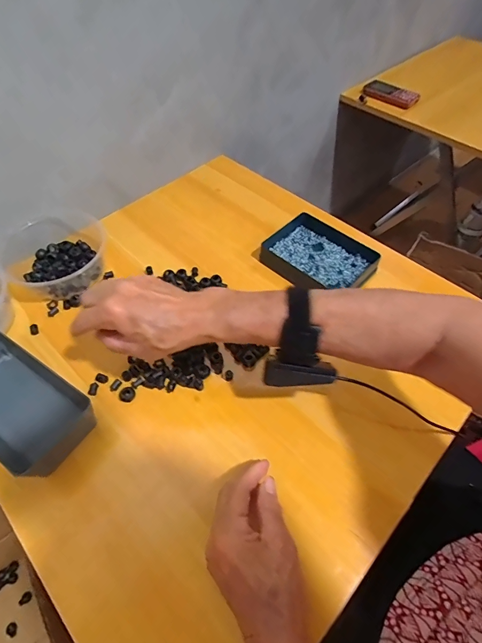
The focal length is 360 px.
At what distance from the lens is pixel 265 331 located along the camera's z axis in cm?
31.9

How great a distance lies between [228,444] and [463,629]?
0.797 feet

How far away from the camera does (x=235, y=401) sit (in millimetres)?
414

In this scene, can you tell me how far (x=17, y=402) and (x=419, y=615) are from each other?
1.502 ft

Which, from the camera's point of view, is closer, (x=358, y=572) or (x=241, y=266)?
(x=358, y=572)

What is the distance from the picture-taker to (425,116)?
111.3cm

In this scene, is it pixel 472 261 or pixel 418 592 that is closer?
pixel 418 592

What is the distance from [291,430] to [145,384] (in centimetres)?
18.0

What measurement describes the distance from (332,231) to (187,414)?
0.35 meters

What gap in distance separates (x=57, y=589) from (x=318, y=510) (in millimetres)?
246

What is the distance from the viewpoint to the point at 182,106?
1.974ft

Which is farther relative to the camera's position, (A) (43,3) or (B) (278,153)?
(B) (278,153)

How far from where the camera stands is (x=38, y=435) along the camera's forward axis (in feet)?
1.29

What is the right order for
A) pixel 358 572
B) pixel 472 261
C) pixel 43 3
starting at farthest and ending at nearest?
1. pixel 472 261
2. pixel 43 3
3. pixel 358 572

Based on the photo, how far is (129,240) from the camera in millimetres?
574

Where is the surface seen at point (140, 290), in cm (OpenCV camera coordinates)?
(-9.5, -3.0, 33.6)

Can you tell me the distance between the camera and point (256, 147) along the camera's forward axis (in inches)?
32.78

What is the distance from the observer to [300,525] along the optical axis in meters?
0.35

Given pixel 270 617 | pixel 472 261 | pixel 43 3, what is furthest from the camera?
pixel 472 261

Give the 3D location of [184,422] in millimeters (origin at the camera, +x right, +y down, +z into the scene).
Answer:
(-64, 114, 403)

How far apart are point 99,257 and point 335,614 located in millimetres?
508

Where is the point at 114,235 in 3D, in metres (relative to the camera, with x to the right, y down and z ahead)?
(-0.205, -0.140, 0.577)

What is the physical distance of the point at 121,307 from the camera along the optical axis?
0.32 m
